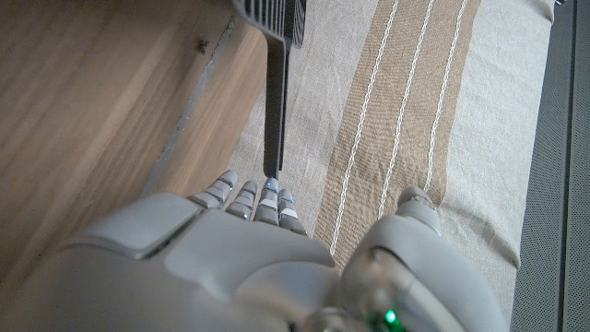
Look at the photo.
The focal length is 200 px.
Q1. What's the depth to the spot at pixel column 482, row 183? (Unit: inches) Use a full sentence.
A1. The camera sees the spot at pixel column 482, row 183 at a depth of 23.0 in.

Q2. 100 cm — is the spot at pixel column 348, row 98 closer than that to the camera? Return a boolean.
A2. true

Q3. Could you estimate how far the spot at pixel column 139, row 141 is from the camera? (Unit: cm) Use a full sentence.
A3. In camera coordinates, the spot at pixel column 139, row 141 has a depth of 17.6 cm.

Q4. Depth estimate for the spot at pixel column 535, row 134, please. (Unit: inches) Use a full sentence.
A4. Relative to the camera, the spot at pixel column 535, row 134 sits at a depth of 25.3 in.

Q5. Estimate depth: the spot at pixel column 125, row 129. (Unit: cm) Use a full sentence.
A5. In this image, the depth of the spot at pixel column 125, row 129 is roughly 15.8 cm.

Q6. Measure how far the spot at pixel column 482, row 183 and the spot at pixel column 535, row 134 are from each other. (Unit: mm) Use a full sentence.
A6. distance from the spot at pixel column 482, row 183 to the spot at pixel column 535, row 134 is roughly 263 mm

